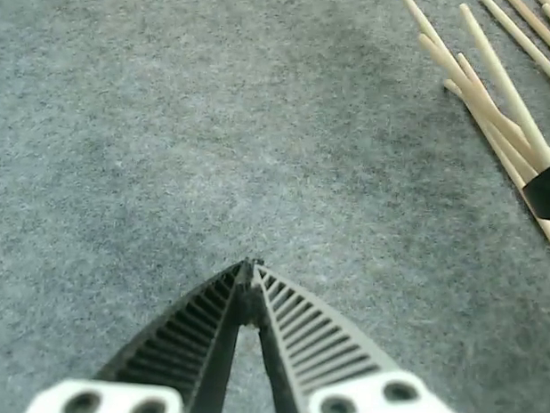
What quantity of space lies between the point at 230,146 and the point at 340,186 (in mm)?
72

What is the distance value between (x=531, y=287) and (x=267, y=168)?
148 mm

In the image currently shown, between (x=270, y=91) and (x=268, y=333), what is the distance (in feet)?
0.65

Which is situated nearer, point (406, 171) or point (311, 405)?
point (311, 405)

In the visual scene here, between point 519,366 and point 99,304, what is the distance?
0.659 feet

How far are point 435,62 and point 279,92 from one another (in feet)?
0.35

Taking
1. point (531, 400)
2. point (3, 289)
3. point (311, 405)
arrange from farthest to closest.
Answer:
1. point (3, 289)
2. point (531, 400)
3. point (311, 405)

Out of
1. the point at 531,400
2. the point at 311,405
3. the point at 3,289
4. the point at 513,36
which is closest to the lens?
the point at 311,405

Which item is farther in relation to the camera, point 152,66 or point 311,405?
point 152,66

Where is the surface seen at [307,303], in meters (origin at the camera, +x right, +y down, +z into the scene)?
(0.009, 0.025, 0.106)

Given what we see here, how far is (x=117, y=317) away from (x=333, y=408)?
6.16 inches

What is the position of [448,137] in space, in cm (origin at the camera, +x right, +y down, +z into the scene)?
(10.3, -4.1, 24.0)

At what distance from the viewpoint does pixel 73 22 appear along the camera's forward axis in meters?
0.31

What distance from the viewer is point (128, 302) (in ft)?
0.67

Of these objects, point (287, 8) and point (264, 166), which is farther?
point (287, 8)

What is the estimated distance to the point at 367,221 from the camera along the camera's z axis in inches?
8.54

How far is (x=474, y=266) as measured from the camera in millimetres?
202

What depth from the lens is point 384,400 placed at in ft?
0.24

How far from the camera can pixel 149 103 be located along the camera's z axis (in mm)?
266

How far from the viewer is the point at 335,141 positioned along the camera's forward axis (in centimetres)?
24.3

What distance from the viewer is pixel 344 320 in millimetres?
98

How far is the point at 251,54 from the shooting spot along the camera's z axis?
11.11 inches

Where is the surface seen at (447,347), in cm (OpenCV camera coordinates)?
(7.9, 6.5, 18.5)
